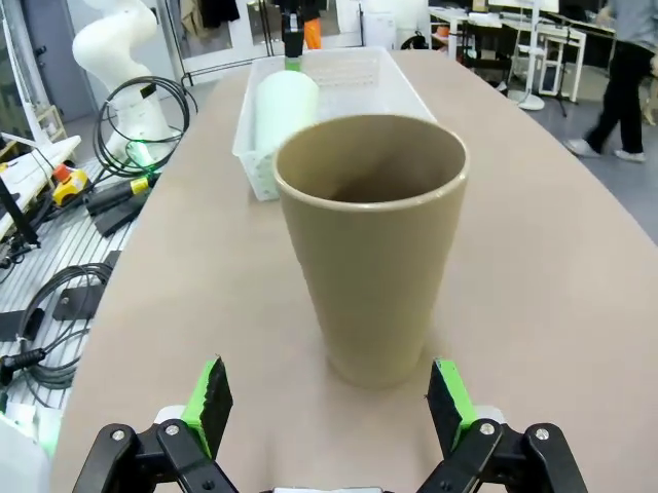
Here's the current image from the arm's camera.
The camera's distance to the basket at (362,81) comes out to 58.1 cm.
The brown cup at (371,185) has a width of 7.3 cm.
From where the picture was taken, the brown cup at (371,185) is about 20.6 cm away.
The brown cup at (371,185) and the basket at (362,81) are 45.6 cm apart.
